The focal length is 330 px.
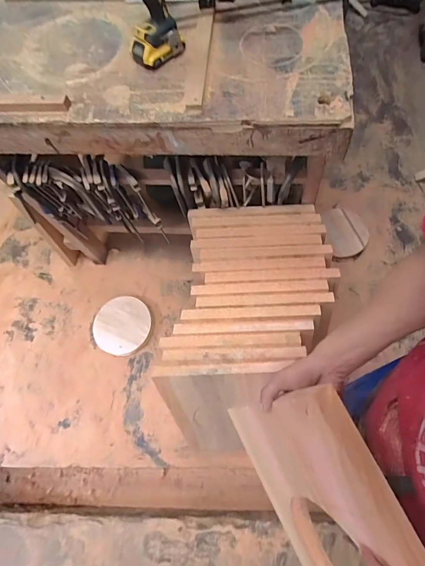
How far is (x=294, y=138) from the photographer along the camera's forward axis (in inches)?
27.02

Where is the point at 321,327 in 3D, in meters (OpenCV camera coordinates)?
(0.294, 0.118, 0.860)

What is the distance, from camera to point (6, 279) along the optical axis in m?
1.624

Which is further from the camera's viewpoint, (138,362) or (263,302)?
(138,362)

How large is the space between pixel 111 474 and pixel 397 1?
123.74 inches

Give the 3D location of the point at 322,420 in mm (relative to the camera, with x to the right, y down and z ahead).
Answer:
(135, 167, 398)

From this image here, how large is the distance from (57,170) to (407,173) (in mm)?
1521

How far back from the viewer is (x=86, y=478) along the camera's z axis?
1452 millimetres

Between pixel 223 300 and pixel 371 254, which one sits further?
pixel 371 254

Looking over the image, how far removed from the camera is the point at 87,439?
133.9 centimetres

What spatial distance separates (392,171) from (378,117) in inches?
14.24

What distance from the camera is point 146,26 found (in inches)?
29.62

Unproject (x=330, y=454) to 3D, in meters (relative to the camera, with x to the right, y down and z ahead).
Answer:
(0.147, 0.210, 0.401)

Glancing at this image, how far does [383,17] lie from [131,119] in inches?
93.04

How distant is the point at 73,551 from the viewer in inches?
48.03

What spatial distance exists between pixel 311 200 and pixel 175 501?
4.056ft

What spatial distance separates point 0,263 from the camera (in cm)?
167.7

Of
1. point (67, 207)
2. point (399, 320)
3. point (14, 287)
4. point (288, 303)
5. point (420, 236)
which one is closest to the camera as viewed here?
point (399, 320)

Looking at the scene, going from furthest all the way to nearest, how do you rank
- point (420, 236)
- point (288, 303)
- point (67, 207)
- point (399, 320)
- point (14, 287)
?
point (14, 287) > point (420, 236) > point (67, 207) > point (288, 303) > point (399, 320)

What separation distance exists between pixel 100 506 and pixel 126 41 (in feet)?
5.184

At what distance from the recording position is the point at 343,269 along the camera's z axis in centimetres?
137.1

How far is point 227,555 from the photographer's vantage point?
1138 millimetres

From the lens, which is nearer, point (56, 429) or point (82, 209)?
point (82, 209)
